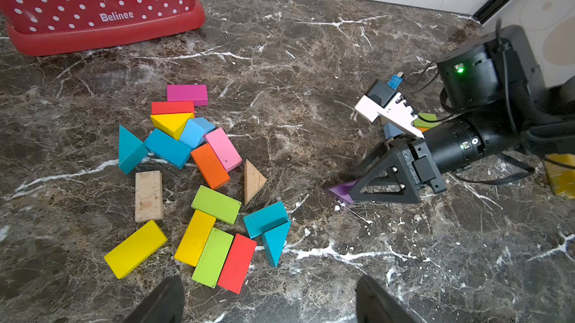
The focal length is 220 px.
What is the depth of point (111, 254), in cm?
25.4
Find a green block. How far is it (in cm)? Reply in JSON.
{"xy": [213, 256], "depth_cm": 27.4}
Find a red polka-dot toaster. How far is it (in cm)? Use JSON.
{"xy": [69, 7], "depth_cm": 29.4}
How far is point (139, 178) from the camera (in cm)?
29.0
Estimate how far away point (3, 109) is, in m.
0.299
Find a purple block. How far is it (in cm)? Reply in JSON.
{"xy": [178, 92], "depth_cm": 34.7}
